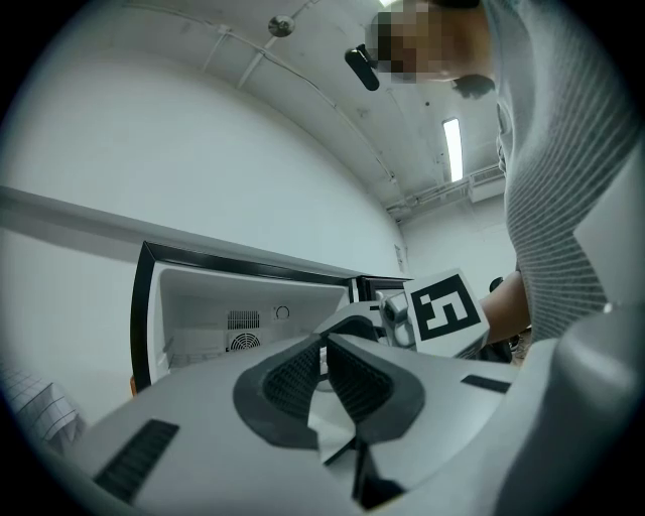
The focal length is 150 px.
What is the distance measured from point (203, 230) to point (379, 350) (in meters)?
0.834

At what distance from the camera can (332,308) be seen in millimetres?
394

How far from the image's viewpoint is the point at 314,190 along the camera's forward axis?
1353mm

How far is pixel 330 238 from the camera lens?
4.377 feet

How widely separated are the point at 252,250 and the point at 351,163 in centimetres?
200.4

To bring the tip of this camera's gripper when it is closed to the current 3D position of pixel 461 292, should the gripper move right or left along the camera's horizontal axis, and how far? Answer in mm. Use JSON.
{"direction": "right", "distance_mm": 111}

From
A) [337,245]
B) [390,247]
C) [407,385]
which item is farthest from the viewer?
[390,247]

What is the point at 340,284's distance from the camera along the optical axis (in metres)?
0.369

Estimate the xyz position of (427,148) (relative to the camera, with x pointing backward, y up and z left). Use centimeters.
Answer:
(-179.7, 169.3, -163.1)

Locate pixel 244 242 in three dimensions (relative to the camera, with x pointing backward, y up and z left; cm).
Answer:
(-76.4, 7.7, 42.7)

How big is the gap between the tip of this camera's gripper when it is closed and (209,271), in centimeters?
17.8

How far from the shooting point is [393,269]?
7.737ft

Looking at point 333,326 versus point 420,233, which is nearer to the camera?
point 333,326

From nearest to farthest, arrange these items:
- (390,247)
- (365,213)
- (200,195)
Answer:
(200,195) → (365,213) → (390,247)

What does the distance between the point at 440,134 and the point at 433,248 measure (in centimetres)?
221.0

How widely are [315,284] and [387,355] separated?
0.815 ft

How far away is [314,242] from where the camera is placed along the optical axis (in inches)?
46.31

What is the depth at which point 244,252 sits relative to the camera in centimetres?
80.8

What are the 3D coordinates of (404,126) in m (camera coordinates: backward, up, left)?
(-1.547, 1.783, -1.109)

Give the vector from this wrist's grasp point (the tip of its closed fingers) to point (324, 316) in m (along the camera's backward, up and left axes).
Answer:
(-0.297, -0.115, 0.006)

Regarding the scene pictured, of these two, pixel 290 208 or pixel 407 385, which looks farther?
pixel 290 208

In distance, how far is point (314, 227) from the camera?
122.2 cm

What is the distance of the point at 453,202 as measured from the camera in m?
2.695

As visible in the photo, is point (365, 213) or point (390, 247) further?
point (390, 247)

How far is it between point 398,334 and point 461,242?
3.638 m

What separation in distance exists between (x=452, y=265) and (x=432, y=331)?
138.81 inches

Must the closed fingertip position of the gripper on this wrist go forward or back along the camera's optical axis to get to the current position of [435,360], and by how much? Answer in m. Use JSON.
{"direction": "back", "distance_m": 0.058}
